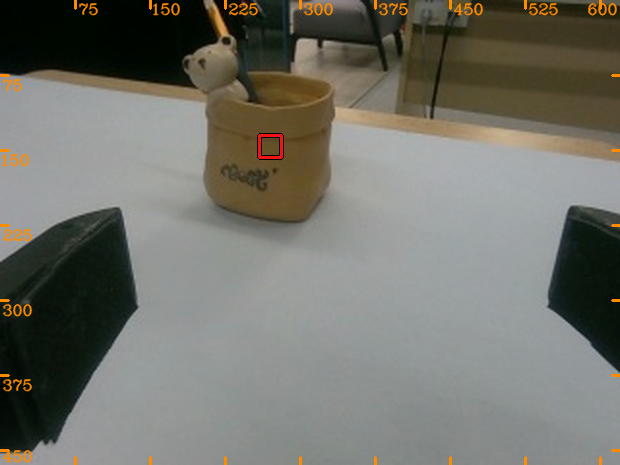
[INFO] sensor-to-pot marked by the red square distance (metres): 0.241
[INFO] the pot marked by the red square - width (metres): 0.074
